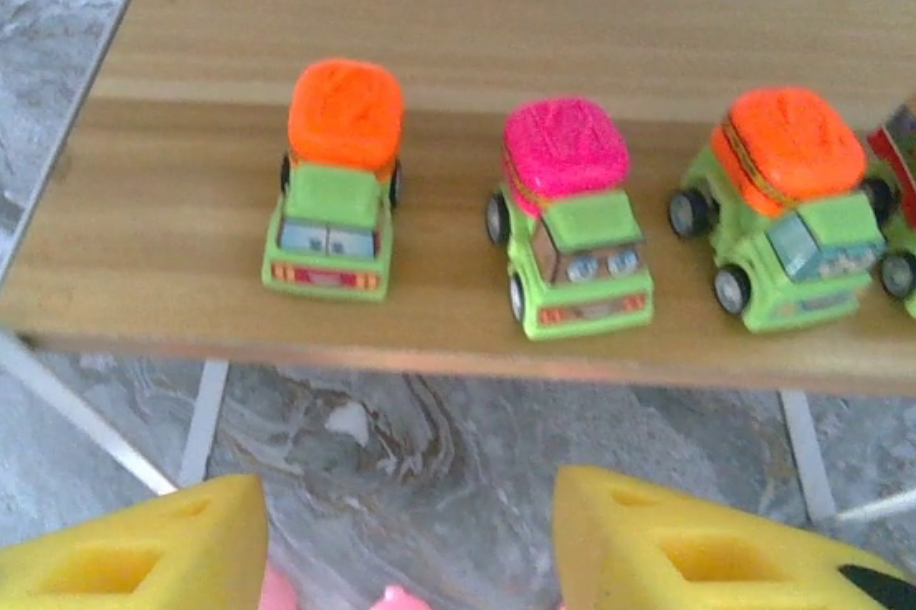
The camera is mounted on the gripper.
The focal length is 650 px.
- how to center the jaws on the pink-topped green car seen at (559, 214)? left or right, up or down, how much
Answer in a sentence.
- Getting the TCP in line with the pink-topped green car seen at (559, 214) takes 0.032 m to the right and 0.022 m up.
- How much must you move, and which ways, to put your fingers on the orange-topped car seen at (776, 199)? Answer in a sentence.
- Along the gripper's own axes, the orange-topped car seen at (776, 199) is offset from the fingertips by 0.081 m to the right, 0.023 m up and 0.063 m forward.
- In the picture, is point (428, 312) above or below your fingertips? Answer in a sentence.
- In the picture, point (428, 312) is above the fingertips.
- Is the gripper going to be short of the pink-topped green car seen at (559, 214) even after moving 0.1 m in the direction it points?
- no
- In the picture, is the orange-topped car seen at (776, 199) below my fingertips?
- No.
